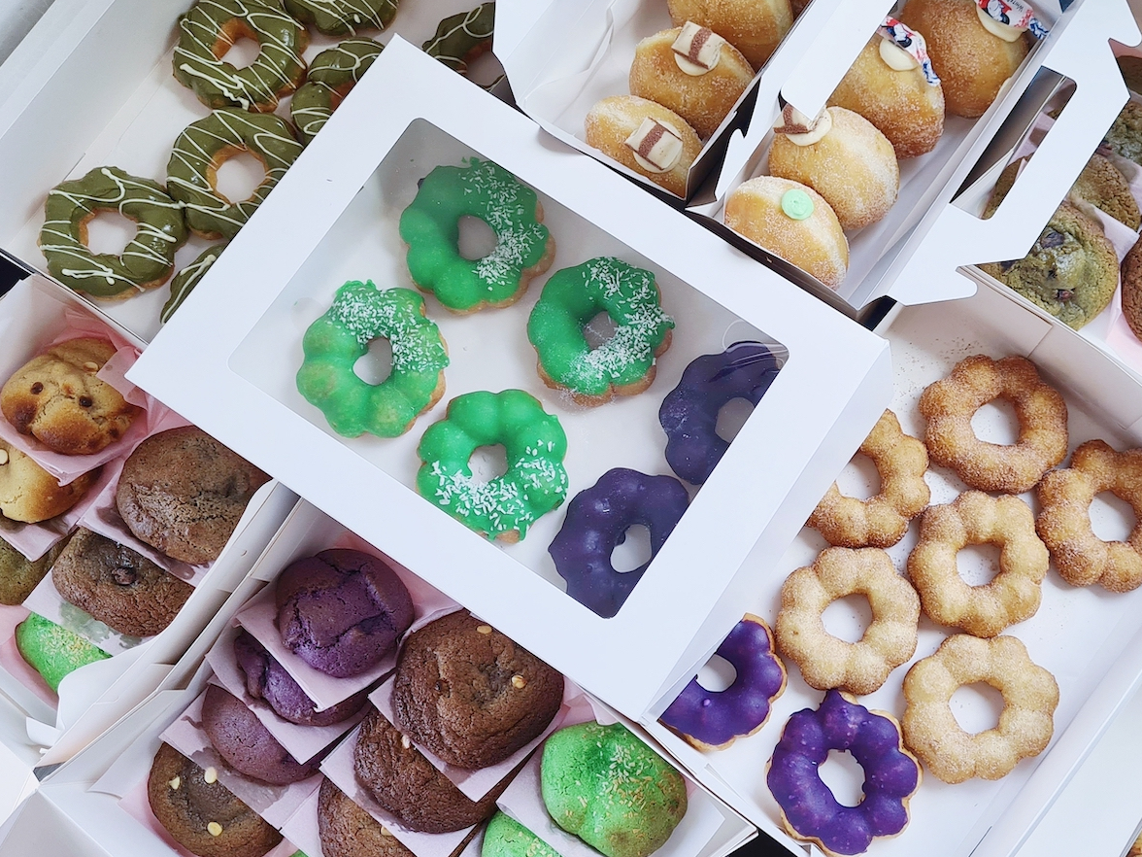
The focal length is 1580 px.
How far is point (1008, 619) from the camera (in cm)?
85.3
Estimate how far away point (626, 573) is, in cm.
70.5
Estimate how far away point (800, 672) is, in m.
0.848
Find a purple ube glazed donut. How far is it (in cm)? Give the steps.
Position in the image: (815, 790)
Edge pixels: (821, 701), (865, 848)
Size in the image = sqrt((865 - 821)^2 + (848 - 701)^2) = 153 px
Real size: about 8.0 cm
Depth = focal length * real size / size in the image = 1580 * 8.0 / 153 = 82.6 cm
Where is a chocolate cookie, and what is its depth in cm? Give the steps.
Position in the image: (473, 691)
Edge pixels: (397, 666), (551, 718)
Size in the image = sqrt((551 - 397)^2 + (718 - 666)^2) = 163 px
Real size: about 8.5 cm
Depth = focal length * real size / size in the image = 1580 * 8.5 / 163 = 82.4 cm
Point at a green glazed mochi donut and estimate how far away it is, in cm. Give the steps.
Position in the image: (352, 343)
Edge pixels: (352, 434), (389, 289)
Size in the image = sqrt((389 - 352)^2 + (434 - 289)^2) = 150 px
Real size: about 7.0 cm
Depth = focal length * real size / size in the image = 1580 * 7.0 / 150 = 73.7 cm
